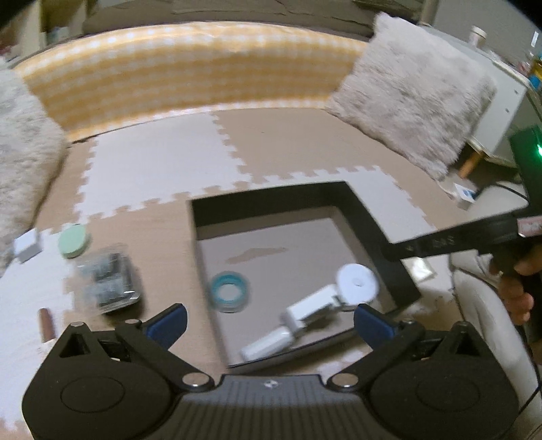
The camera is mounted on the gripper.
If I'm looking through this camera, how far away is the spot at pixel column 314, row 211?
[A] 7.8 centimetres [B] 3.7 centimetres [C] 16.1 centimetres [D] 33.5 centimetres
D
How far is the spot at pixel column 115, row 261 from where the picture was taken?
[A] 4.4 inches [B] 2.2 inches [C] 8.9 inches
C
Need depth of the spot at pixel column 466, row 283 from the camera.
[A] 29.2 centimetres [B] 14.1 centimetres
A
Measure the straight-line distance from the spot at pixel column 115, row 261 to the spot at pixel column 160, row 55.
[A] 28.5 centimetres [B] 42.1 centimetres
B
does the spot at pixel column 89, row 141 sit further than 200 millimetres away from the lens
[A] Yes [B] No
A
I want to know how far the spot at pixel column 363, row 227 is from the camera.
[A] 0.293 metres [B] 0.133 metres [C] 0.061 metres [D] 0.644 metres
A
